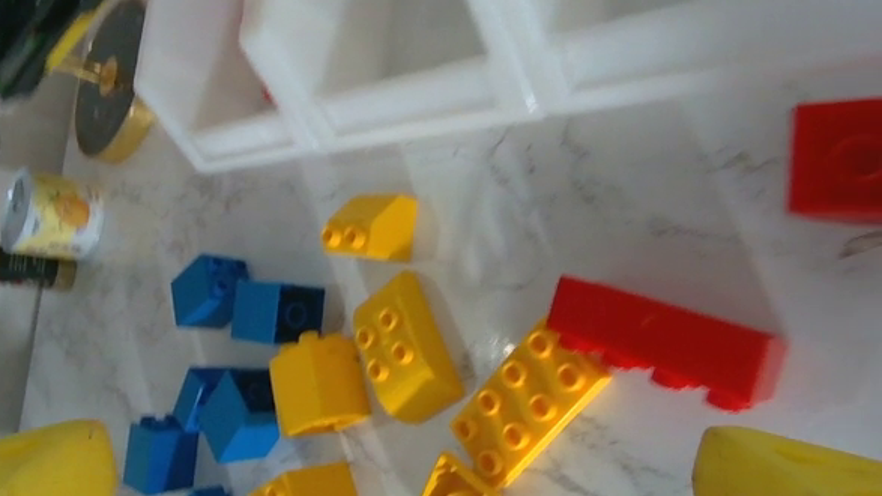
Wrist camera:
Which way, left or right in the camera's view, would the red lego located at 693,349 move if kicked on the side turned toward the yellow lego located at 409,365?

right

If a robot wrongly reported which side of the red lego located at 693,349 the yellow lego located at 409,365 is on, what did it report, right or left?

right

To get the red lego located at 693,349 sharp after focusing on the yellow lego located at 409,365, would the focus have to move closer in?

yes

